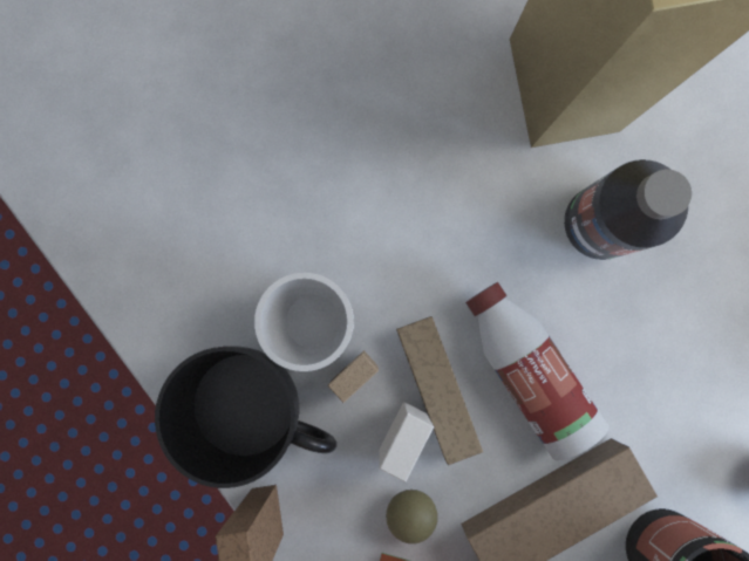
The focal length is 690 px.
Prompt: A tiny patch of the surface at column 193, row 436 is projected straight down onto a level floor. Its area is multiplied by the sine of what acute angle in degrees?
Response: 8

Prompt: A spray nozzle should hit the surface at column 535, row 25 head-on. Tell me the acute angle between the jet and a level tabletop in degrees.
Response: 0

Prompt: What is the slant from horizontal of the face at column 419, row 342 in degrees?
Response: 0

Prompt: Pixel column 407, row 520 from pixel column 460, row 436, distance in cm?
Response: 7.3

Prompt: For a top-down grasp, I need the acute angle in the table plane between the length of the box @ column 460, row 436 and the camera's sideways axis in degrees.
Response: 70

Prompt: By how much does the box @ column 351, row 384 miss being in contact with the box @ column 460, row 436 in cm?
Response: 2.4

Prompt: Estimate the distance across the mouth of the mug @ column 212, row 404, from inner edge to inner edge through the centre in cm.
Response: 9.0

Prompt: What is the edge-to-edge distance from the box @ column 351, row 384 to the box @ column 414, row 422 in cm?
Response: 3.5

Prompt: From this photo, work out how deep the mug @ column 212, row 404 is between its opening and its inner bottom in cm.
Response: 7.0

